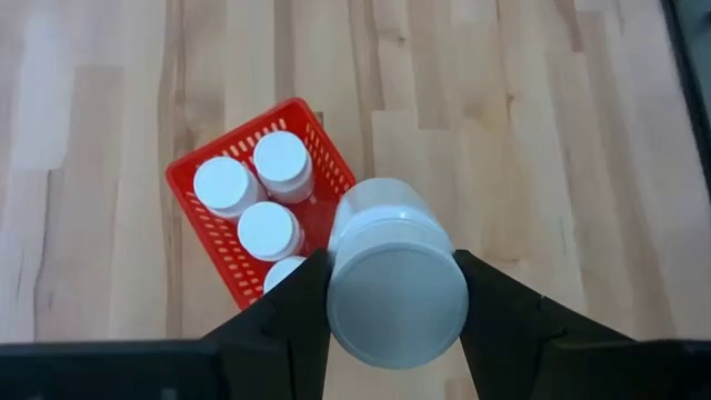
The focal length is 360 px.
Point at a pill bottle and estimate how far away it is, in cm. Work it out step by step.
Pixel: (397, 281)
Edge pixels: (331, 273), (462, 273)
Size in pixels = 462 - 331 = 131 px
Actual size ≈ 3.1 cm
Depth = focal length * actual size / size in pixels = 360 * 3.1 / 131 = 8.5 cm
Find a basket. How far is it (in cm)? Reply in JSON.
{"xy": [187, 186], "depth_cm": 25.5}
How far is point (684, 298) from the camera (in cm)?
31.9
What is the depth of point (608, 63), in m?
0.360
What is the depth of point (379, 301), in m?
0.084
